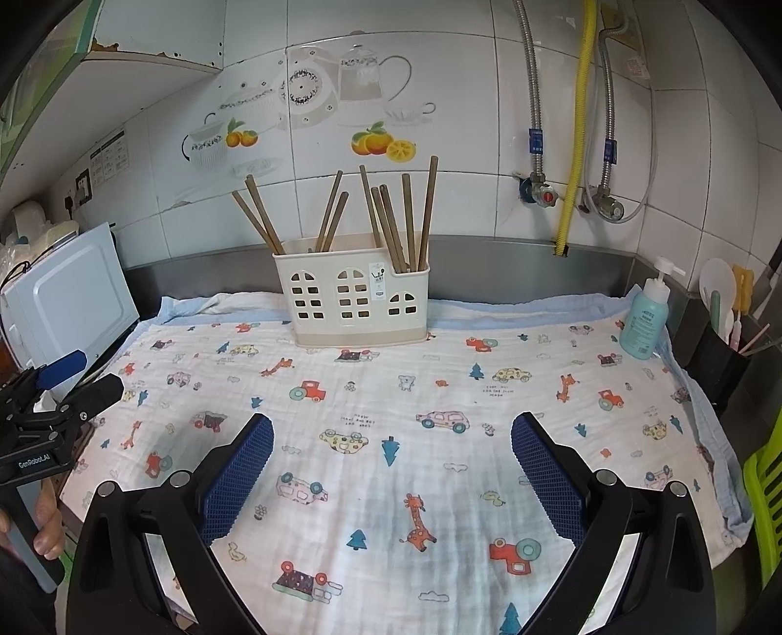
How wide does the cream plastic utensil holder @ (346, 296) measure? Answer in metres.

It measures about 0.187 metres.

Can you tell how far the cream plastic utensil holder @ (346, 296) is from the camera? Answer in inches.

Its depth is about 14.8 inches.

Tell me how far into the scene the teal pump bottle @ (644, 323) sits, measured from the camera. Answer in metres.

It's roughly 0.334 metres from the lens.

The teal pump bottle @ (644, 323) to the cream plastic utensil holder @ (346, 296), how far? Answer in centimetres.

Approximately 44.4 centimetres.

